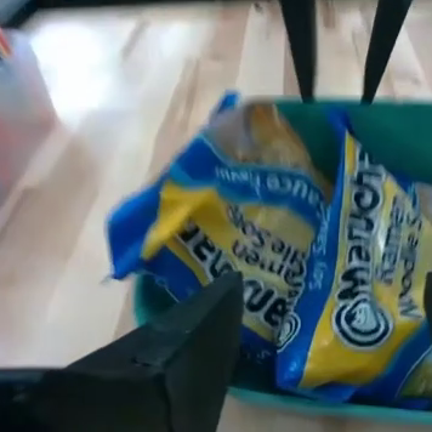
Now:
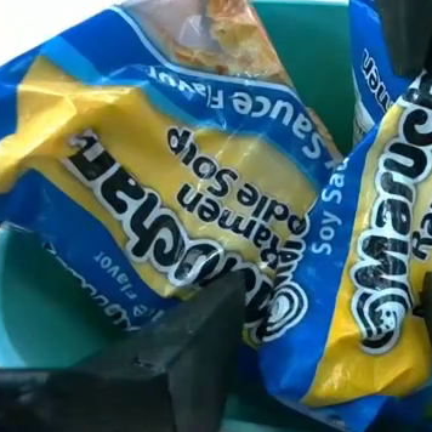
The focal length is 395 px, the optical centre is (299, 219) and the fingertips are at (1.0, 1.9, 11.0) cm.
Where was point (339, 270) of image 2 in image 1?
[326, 297]
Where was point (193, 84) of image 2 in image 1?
[242, 175]
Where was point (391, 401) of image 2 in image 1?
[364, 382]
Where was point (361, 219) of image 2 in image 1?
[340, 261]
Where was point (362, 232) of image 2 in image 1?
[341, 269]
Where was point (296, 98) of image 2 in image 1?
[308, 178]
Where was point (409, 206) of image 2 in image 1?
[368, 249]
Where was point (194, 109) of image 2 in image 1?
[244, 190]
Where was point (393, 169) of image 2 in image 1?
[355, 227]
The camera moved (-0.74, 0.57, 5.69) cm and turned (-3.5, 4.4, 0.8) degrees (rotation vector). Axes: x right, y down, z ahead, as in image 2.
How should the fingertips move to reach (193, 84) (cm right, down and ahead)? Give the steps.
Match in image 1: (242, 175)
Lens distortion: small
With the camera's turn undone = (242, 175) rotated by (3.5, -4.4, -0.8) degrees = (209, 151)
Shift in y = 151 - 84 = 67 px
Pixels from centre = 151 - 219 = -68 px
Depth = (focal length * move down - pixels from centre * move ahead) / shift = (395 * 0.57 - (-68) * 5.69) / 67 = (225.15 - (-386.92)) / 67 = 612.07 / 67 = 9.1 cm
Right of the camera = (x - centre x) * depth / focal length = (193 - 299) * 9.1 / 395 = -2.4 cm
Down from the camera = (y - centre y) * depth / focal length = (84 - 219) * 9.1 / 395 = -3.1 cm
Offset = (right, down, depth) - fingertips = (-2.4, -3.1, 9.1) - (1.0, 1.9, 11.0) = (-3.4, -5.0, -1.9) cm
Between the fingers? no
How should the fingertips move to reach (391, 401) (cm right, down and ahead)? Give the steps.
Match in image 1: (364, 382)
Lens distortion: small
With the camera's turn undone = (364, 382) rotated by (3.5, -4.4, -0.8) degrees = (334, 352)
Shift in x = 334 - 391 = -57 px
Pixels from centre = 334 - 299 = 35 px
Depth = (focal length * move right - pixels from centre * move ahead) / shift = (395 * (-0.74) - 35 * 5.69) / (-57) = (-292.3 - 199.15) / (-57) = -491.45 / (-57) = 8.6 cm
Right of the camera = (x - centre x) * depth / focal length = (391 - 299) * 8.6 / 395 = 2.0 cm
Down from the camera = (y - centre y) * depth / focal length = (401 - 219) * 8.6 / 395 = 4.0 cm
Offset = (right, down, depth) - fingertips = (2.0, 4.0, 8.6) - (1.0, 1.9, 11.0) = (1.0, 2.1, -2.4) cm
Between the fingers? maybe
